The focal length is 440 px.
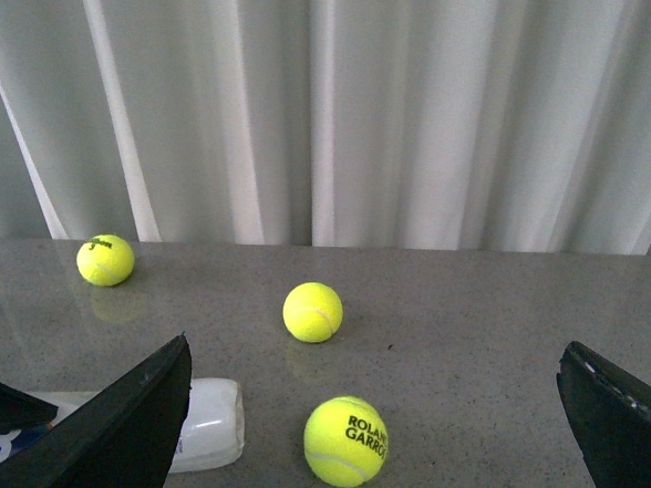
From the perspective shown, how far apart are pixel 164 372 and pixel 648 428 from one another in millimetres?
87

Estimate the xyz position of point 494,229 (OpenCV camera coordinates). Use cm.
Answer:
(28.5, -2.4, 73.9)

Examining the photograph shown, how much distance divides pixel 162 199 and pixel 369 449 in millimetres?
498

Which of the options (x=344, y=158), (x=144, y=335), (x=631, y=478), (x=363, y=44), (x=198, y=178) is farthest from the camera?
(x=198, y=178)

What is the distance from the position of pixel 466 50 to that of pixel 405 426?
17.95 inches

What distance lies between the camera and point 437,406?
424 mm

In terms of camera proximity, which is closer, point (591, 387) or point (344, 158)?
point (591, 387)

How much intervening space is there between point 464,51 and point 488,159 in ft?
0.563

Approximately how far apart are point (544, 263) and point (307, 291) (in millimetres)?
406

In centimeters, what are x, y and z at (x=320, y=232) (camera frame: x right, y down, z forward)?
(-0.8, -1.8, 71.4)

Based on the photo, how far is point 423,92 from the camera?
1.998 feet

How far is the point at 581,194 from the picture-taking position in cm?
68.5

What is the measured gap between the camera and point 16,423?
29.0 cm

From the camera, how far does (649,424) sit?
0.072 m

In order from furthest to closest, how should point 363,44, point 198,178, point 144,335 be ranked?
1. point 198,178
2. point 363,44
3. point 144,335

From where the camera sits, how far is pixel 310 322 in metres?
0.474

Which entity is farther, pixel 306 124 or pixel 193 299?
pixel 306 124

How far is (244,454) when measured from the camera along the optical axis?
0.373 meters

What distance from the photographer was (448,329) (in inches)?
20.91

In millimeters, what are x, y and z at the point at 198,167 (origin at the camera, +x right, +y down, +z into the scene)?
(-193, -117, 677)

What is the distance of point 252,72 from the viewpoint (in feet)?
1.886

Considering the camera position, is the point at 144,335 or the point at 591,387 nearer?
the point at 591,387

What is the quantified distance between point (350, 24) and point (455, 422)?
0.473 meters
